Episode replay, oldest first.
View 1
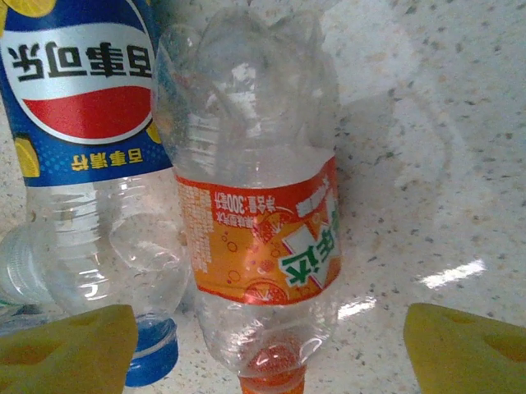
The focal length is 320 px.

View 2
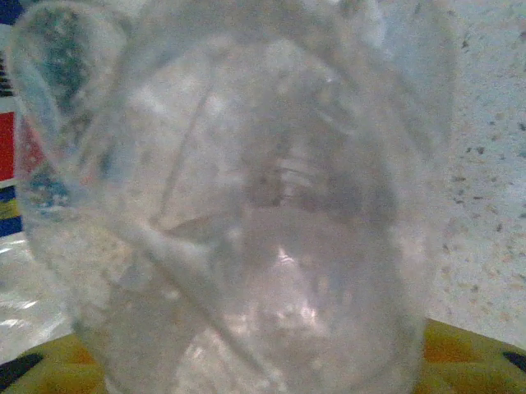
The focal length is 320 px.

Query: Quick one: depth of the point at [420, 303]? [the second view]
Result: about 11.2 cm
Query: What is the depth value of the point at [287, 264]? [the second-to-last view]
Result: about 9.8 cm
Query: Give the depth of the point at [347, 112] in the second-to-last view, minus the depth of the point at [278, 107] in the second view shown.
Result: 2.9 cm
